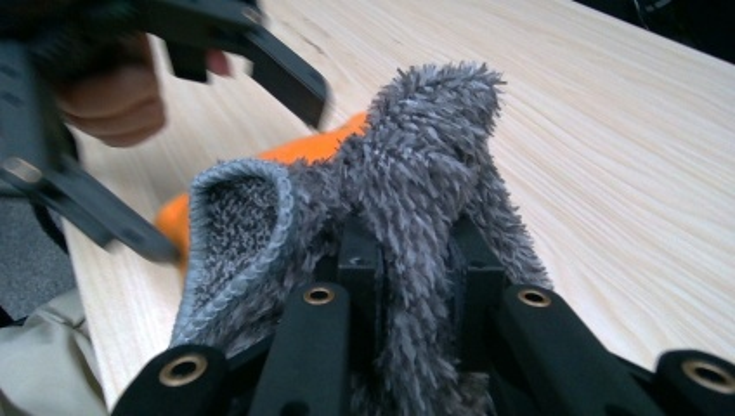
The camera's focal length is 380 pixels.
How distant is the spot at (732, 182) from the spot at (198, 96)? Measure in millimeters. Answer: 446 mm
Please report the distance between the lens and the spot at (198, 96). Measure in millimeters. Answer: 350 mm
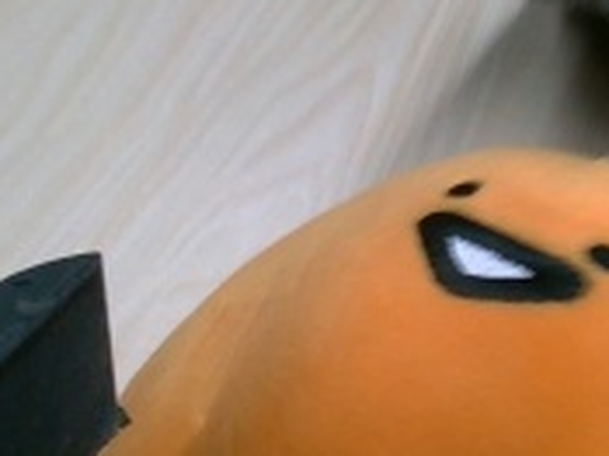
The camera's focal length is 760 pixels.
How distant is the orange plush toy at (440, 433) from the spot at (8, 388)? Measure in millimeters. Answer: 47 mm
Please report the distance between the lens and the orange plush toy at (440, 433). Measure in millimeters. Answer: 88 mm
